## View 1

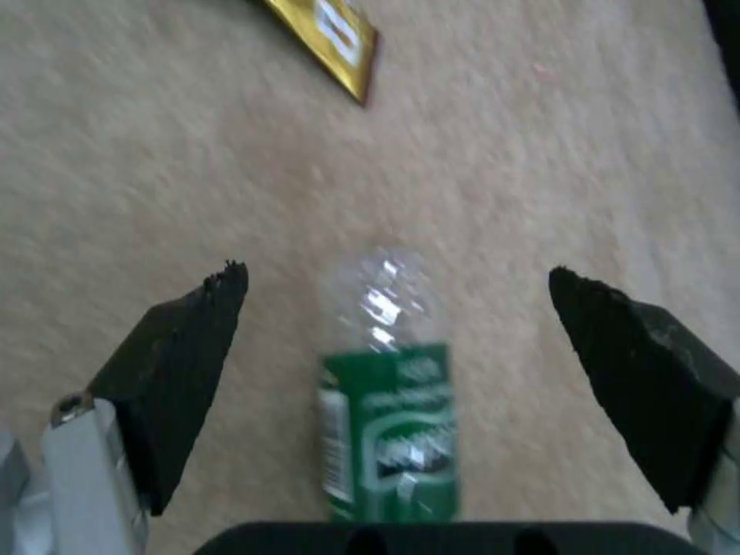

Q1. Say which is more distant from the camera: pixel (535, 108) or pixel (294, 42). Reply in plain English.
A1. Of pixel (535, 108) and pixel (294, 42), the more remote from the camera is pixel (535, 108).

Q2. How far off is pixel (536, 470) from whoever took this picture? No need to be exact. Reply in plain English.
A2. Along the camera's viewing axis, pixel (536, 470) is 27 cm out.

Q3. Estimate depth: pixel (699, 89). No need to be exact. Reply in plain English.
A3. Pixel (699, 89) is at a depth of 53 cm.

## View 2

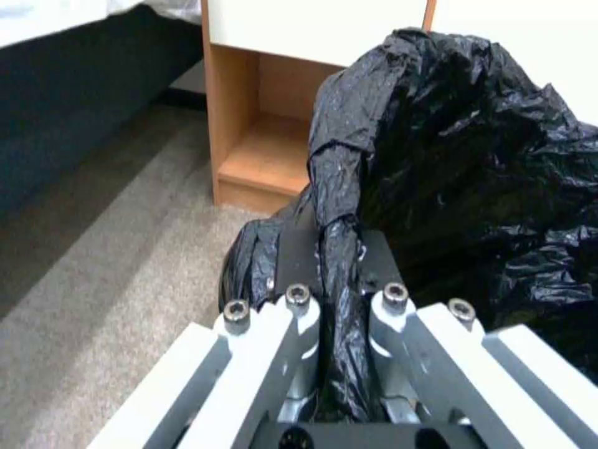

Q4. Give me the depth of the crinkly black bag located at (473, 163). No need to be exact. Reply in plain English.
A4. The crinkly black bag located at (473, 163) has a depth from the camera of 18 cm.

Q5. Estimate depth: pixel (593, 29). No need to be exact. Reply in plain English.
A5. Pixel (593, 29) sits 49 cm from the camera.

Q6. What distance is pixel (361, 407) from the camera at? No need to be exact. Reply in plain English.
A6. From where the picture was taken, pixel (361, 407) is about 9 cm away.

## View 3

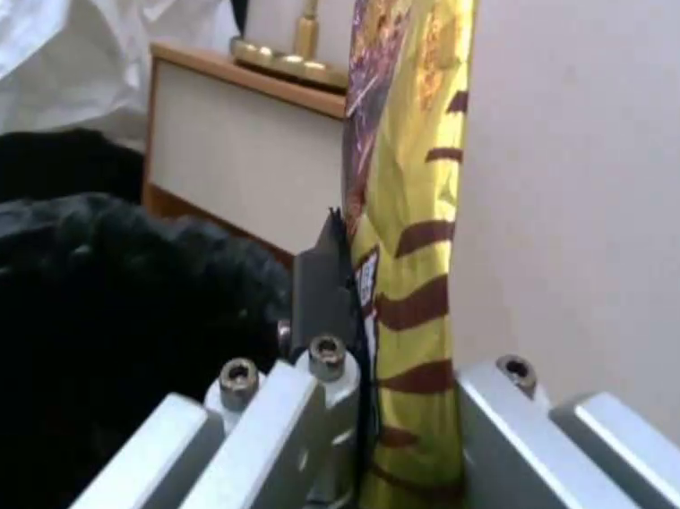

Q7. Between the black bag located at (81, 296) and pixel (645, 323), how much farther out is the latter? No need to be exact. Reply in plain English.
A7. The camera's distance to pixel (645, 323) is greater than its distance to the black bag located at (81, 296) by 61 cm.

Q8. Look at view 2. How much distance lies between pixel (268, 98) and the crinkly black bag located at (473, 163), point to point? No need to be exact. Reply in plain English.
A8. In the real scene, pixel (268, 98) and the crinkly black bag located at (473, 163) are separated by 80 cm, point to point.

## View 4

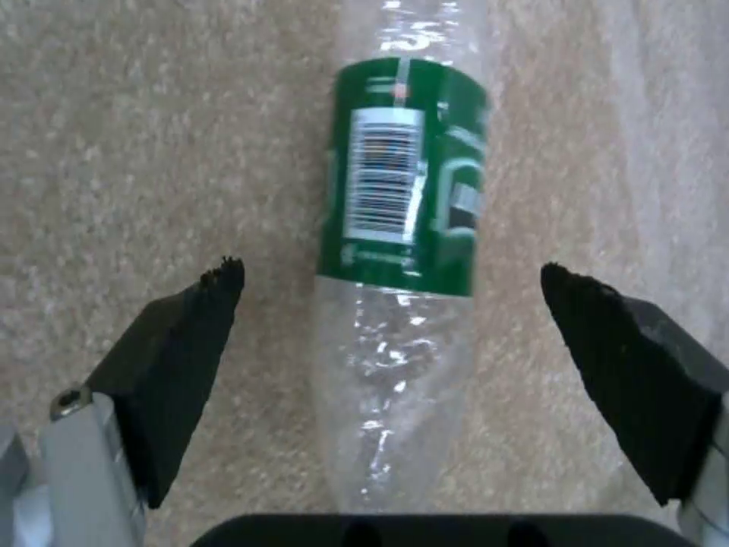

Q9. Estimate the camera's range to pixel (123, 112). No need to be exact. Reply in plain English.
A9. Measured from the camera, pixel (123, 112) is 14 cm away.

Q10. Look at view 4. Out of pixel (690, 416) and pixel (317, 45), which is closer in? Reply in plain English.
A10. Of pixel (690, 416) and pixel (317, 45), the lower depth value goes to pixel (690, 416).

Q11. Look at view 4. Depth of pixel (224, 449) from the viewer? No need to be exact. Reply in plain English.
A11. Pixel (224, 449) is at a depth of 15 cm.

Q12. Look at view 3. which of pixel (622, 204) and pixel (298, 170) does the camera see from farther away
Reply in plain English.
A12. Given pixel (622, 204) and pixel (298, 170), the farther one from the lens is pixel (622, 204).

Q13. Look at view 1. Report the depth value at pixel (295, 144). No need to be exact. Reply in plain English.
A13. The estimated depth of pixel (295, 144) from the camera is 23 cm.

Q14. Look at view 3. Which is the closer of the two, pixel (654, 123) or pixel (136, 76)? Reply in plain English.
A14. Looking at pixel (654, 123) and pixel (136, 76), the camera sits closer to pixel (136, 76).

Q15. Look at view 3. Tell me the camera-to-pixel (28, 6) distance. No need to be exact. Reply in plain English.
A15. Pixel (28, 6) has a depth from the camera of 43 cm.

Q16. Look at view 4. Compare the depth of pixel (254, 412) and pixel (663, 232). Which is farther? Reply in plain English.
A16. Of pixel (254, 412) and pixel (663, 232), the camera is farther from pixel (663, 232).

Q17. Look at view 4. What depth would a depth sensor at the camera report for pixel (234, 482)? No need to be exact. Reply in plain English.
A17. From the lens, pixel (234, 482) is about 16 cm away.

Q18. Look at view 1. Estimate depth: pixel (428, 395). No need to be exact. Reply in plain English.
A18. The camera is separated from pixel (428, 395) by 17 cm.

